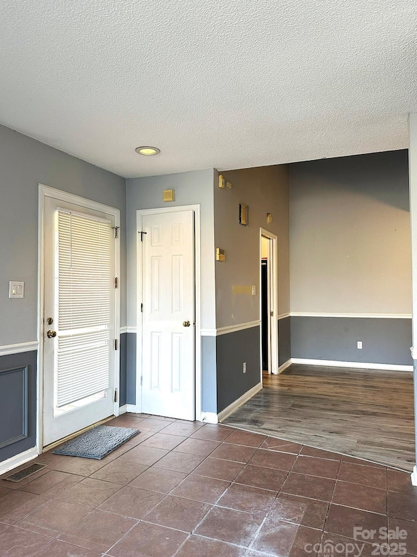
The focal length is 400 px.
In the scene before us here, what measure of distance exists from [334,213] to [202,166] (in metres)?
3.56

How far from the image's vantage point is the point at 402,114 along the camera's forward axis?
106 inches

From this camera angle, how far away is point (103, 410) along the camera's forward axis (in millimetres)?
3835

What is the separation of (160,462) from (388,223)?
5.15 metres

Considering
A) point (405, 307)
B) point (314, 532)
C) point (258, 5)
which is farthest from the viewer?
point (405, 307)

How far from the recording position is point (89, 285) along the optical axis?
144 inches

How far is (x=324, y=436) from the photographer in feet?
11.3

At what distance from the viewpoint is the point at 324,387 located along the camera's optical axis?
17.0 ft

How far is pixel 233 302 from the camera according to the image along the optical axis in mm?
4296

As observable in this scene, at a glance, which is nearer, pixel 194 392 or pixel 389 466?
pixel 389 466

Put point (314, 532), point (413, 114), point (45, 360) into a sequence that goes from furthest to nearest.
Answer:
point (45, 360) → point (413, 114) → point (314, 532)

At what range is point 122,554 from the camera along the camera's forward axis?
1.90 meters

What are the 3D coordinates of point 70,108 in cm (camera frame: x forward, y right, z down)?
(258, -89, -109)

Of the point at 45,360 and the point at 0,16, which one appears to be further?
the point at 45,360

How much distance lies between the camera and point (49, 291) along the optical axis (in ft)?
10.5

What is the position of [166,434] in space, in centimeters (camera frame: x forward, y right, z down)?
(350, -37, 137)

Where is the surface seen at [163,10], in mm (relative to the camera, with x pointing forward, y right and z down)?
(1652, -185, -1102)

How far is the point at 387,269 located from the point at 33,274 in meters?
5.30

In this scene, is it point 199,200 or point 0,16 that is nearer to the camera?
point 0,16

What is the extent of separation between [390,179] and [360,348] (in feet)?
8.92

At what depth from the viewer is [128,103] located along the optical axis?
250 cm

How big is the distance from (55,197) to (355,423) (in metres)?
3.38

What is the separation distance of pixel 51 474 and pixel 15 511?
0.47m
